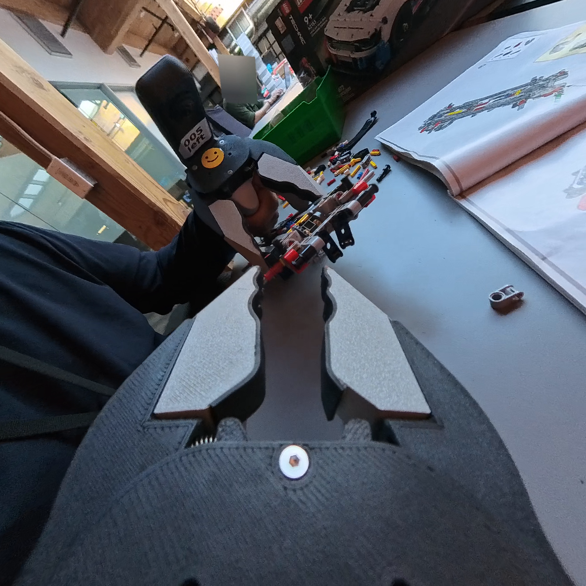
<question>Estimate the distance from the camera to the surface at x=139, y=372. Answer in m.</question>
<answer>About 0.07 m.</answer>
<question>Estimate the distance from the camera to the surface at x=104, y=106. Answer in m.</question>
<answer>About 3.73 m.</answer>
<question>Estimate the distance from the camera to the surface at x=12, y=419. Answer in m.</question>
<answer>About 0.20 m.</answer>
<question>Estimate the distance from the camera to the surface at x=124, y=95. Answer in m.</question>
<answer>About 3.99 m.</answer>
